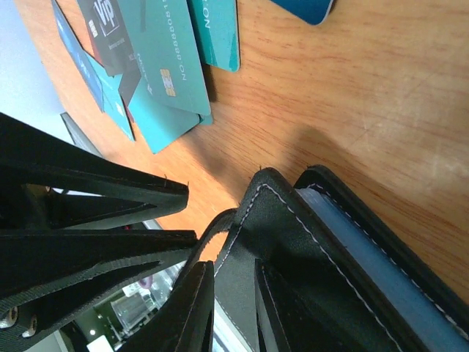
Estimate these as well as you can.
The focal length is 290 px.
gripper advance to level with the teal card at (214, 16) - 0.021 m
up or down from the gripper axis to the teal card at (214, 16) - up
